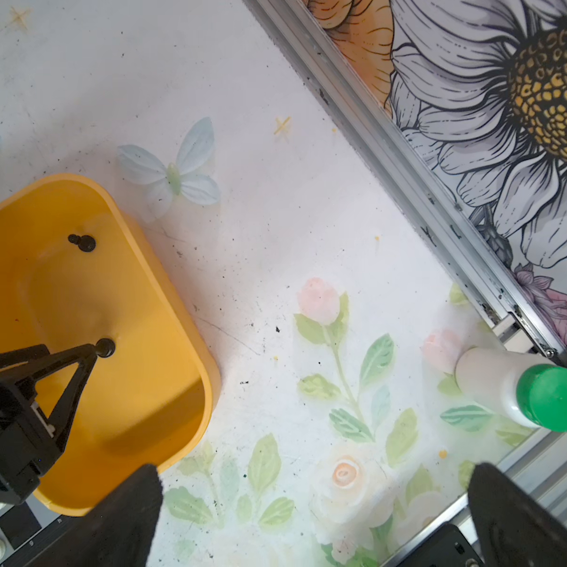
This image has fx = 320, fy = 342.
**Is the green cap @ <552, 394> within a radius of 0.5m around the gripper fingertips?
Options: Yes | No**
Yes

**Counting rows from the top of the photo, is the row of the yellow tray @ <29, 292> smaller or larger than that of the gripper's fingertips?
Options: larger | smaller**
smaller

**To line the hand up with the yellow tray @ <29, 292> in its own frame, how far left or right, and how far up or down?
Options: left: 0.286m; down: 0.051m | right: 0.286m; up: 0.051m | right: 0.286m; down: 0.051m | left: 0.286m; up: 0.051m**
left: 0.286m; down: 0.051m

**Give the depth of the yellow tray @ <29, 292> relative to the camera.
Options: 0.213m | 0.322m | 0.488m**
0.322m

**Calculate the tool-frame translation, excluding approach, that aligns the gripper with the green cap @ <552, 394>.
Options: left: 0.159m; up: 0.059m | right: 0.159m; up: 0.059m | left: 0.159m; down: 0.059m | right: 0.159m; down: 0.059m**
right: 0.159m; down: 0.059m

